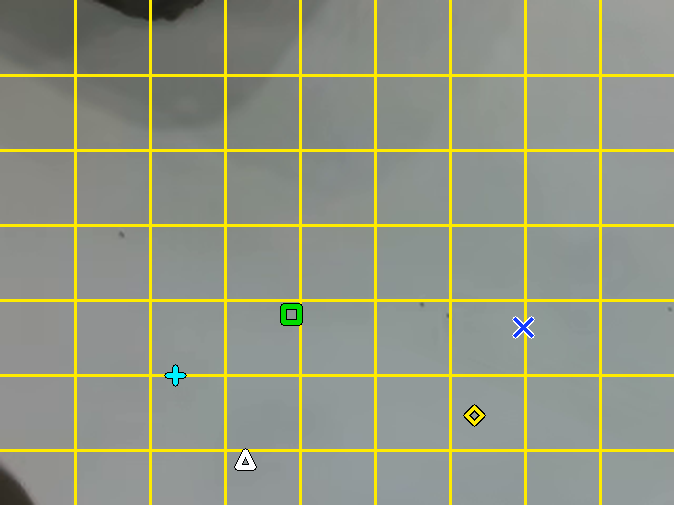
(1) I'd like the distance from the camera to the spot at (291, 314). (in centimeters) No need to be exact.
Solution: 44
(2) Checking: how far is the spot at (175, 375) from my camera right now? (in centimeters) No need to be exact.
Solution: 43
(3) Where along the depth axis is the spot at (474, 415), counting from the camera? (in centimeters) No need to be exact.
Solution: 43
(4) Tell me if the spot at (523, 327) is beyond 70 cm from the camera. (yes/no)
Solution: No.
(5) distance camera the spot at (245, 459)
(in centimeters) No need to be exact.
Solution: 42
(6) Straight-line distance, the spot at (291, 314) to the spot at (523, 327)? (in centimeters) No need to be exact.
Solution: 8
